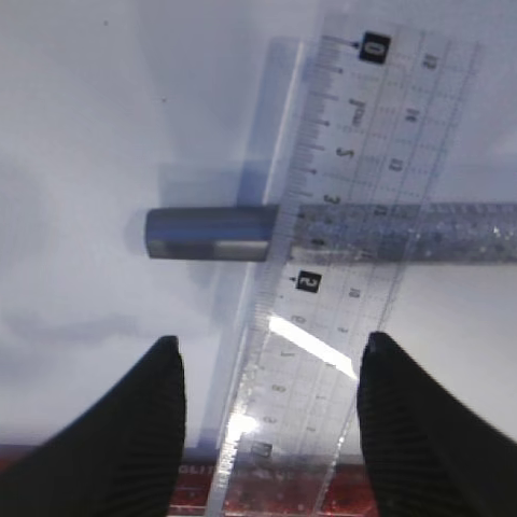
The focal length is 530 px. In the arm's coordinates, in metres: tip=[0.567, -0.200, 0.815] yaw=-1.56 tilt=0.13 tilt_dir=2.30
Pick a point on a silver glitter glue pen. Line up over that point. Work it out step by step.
Silver glitter glue pen: pixel (488, 233)
Going straight down, the gripper lands at: (270, 340)
Error right in the picture: about 0.047 m
Error up in the picture: about 0.026 m
Picture right, in the arm's axes = (cos(yaw), sin(yaw)) = (cos(-1.56), sin(-1.56)) = (0.011, -1.000)
Picture up, in the arm's axes = (-sin(yaw), cos(yaw)) = (1.000, 0.011)
Move = error right * picture right + error up * picture up = 0.047 * (0.011, -1.000) + 0.026 * (1.000, 0.011) = (0.027, -0.047) m
Target = tip + move = (0.567, -0.200) + (0.027, -0.047) = (0.594, -0.247) m
Length of the move = sqrt(0.027^2 + (-0.047)^2) = 0.054 m
Lined up before moving (within 0.02 m)? 0.054 >= 0.02, so no
